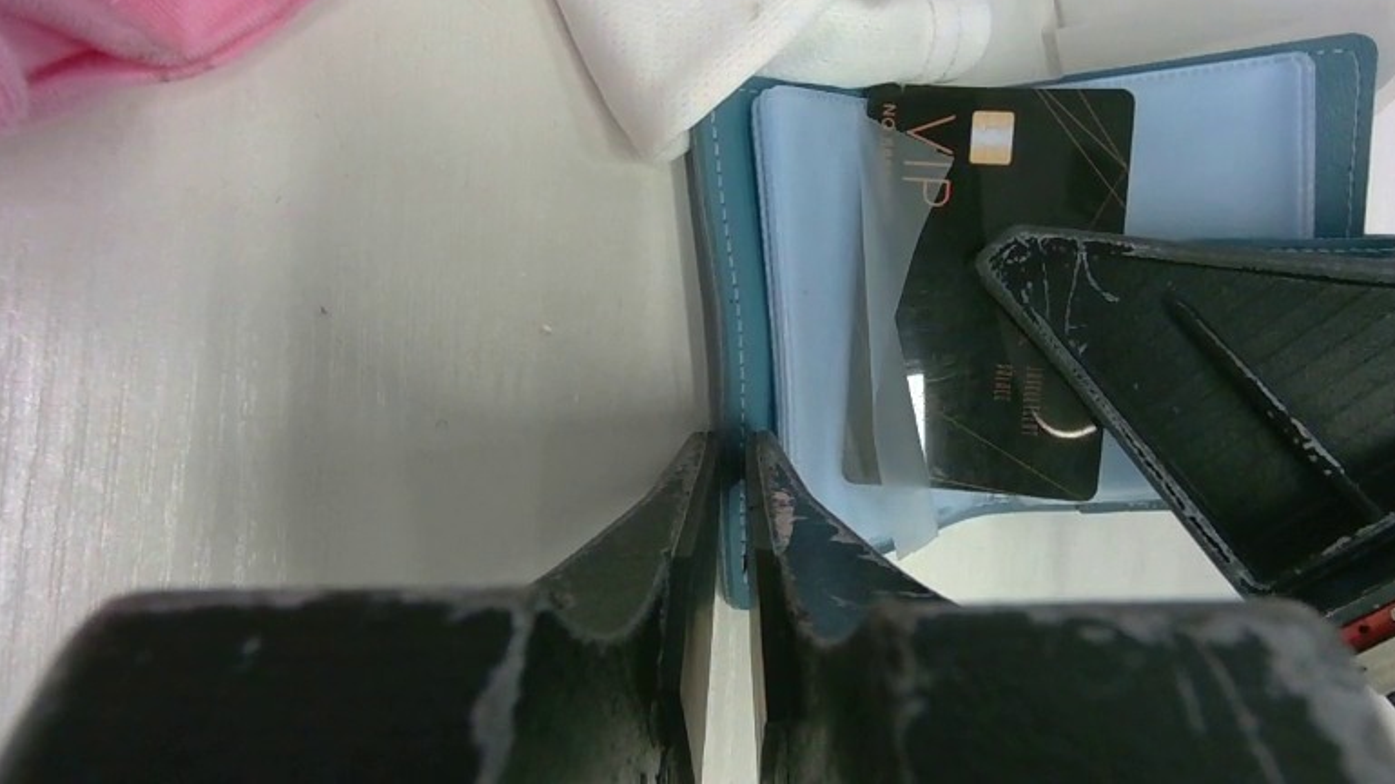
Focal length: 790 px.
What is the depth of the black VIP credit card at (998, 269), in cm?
16.2
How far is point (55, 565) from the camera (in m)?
0.098
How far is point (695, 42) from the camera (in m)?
0.131
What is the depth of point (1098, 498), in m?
0.163
